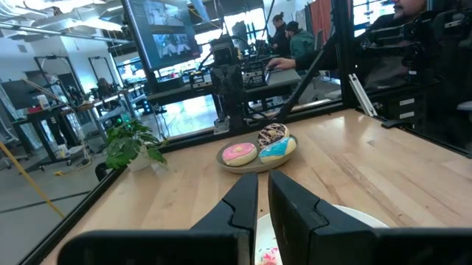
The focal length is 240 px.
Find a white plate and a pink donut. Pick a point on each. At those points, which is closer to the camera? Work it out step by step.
White plate: pixel (268, 255), depth ≈ 29.2 cm
Pink donut: pixel (240, 154), depth ≈ 52.6 cm
Depths: 29.2 < 52.6
Answer: white plate
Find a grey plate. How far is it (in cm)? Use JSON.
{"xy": [254, 166], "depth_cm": 48.5}
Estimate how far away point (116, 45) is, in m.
4.215
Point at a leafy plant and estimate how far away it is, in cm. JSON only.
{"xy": [130, 135], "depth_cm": 64.3}
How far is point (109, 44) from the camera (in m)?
4.294
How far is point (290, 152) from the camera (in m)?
0.489
